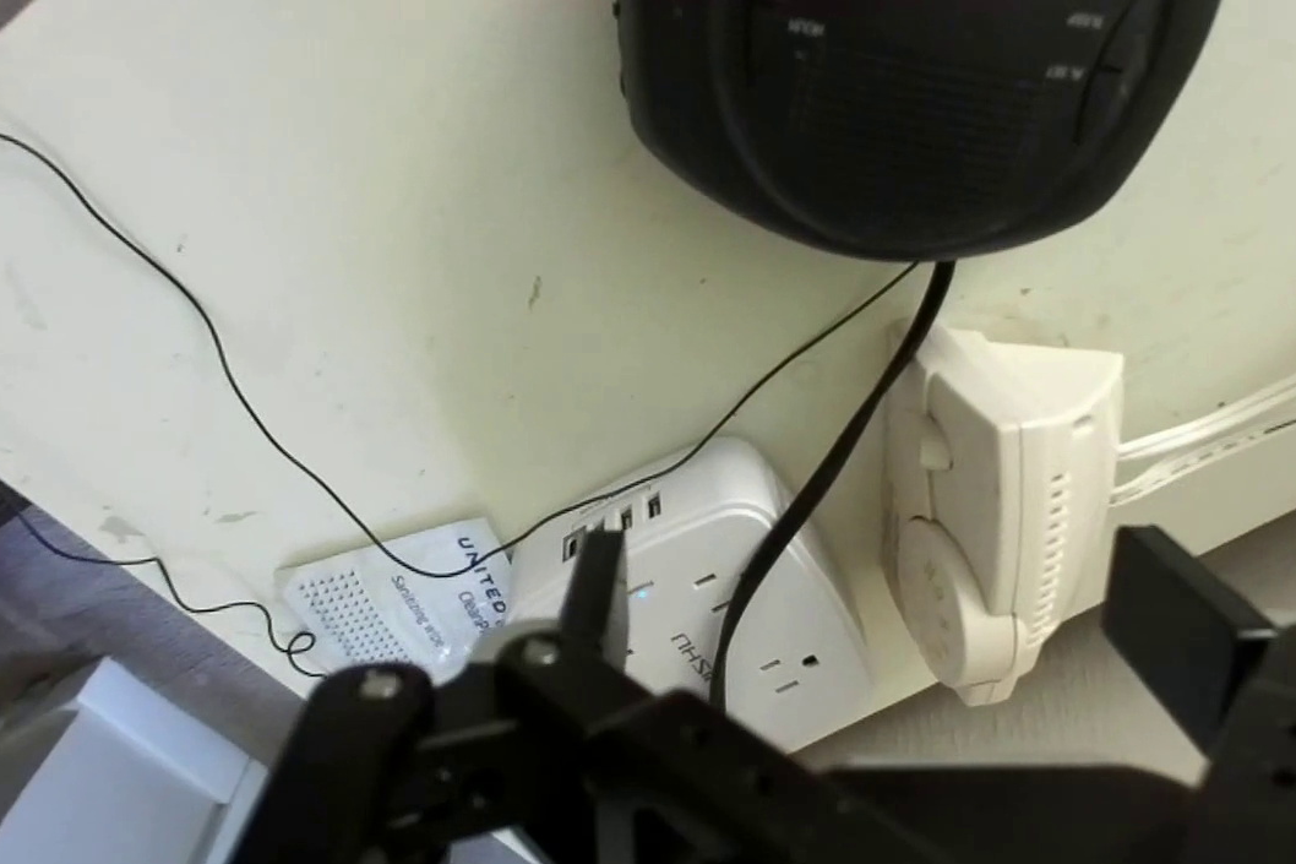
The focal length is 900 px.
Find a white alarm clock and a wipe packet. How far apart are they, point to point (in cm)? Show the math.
White alarm clock: at (1000, 490), depth ≈ 23.9 cm
Wipe packet: at (387, 601), depth ≈ 31.8 cm
Offset across the image ≈ 19.6 cm
Depth offset = 31.8 − 23.9 = 7.9 cm
Straight-line distance = √(offset across the image² + depth offset²) = √(19.6² + 7.9²) = 21.1 cm
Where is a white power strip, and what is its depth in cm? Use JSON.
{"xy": [675, 565], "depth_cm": 27.6}
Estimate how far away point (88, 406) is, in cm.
27.3
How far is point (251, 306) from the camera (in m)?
0.260
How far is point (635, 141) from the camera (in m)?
0.243
